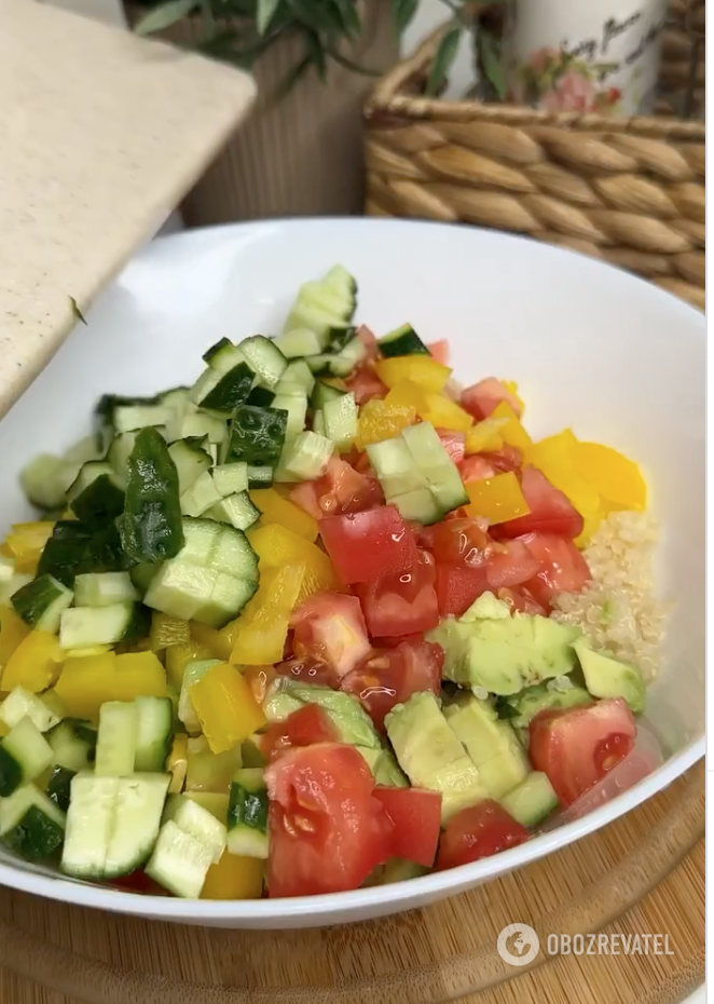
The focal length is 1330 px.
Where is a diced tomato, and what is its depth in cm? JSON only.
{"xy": [324, 822], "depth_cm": 27.2}
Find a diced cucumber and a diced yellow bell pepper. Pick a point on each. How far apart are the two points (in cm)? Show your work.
Diced cucumber: pixel (135, 823), depth ≈ 27.5 cm
Diced yellow bell pepper: pixel (225, 707), depth ≈ 28.7 cm
Offset in the image plane ≈ 2.8 cm
Depth offset = 28.7 - 27.5 = 1.2 cm
Distance = sqrt(offset in the image plane^2 + depth offset^2) = sqrt(2.8^2 + 1.2^2) = 3.0 cm
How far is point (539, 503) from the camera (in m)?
0.341
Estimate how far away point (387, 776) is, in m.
0.292
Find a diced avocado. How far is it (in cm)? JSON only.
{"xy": [508, 652], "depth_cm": 30.7}
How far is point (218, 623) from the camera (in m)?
0.303
